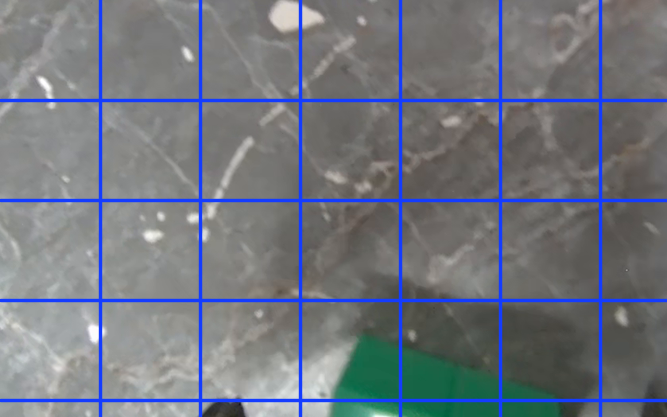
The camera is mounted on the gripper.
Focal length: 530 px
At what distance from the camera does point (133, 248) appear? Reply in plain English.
Point (133, 248) sits about 0.120 metres away.
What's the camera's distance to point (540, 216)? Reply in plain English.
Its depth is about 0.088 metres.
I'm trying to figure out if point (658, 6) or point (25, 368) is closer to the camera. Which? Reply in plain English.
Point (658, 6) is closer to the camera.
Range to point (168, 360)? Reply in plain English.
Depth: 0.127 metres.
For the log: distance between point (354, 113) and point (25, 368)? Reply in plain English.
Close to 0.095 metres.
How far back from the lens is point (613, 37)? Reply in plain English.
The camera is 0.074 metres from point (613, 37).
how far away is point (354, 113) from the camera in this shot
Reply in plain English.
The depth is 0.094 metres.
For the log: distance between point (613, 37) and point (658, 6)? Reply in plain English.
Just about 0.008 metres.
